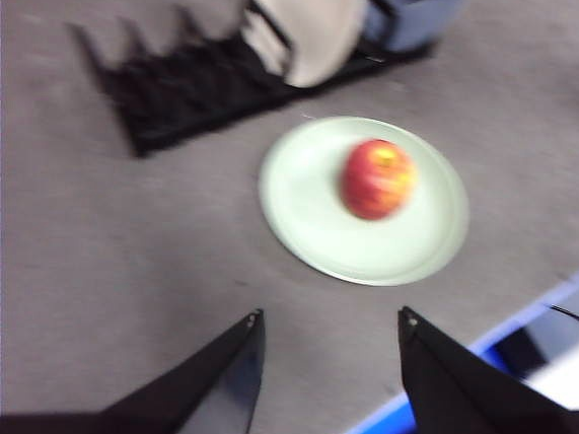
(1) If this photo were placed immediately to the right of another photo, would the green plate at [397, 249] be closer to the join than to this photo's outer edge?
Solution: no
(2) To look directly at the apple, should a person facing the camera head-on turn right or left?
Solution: left
